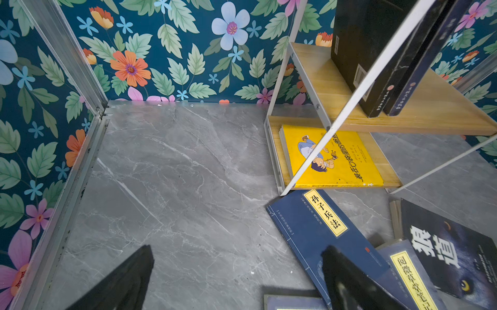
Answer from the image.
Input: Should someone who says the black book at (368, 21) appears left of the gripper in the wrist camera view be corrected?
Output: yes
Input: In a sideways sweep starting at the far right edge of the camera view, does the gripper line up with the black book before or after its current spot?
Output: before
